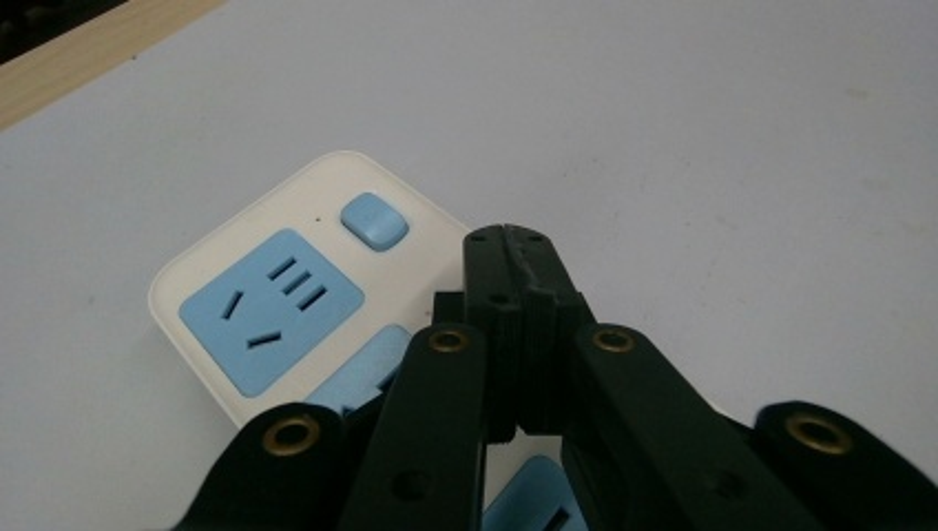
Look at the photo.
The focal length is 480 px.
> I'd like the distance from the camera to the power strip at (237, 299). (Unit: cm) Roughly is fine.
Maybe 12 centimetres.
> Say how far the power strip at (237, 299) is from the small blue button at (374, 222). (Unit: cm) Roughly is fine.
Around 4 centimetres, point to point.
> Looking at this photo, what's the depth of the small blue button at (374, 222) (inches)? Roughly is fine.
5 inches, roughly.
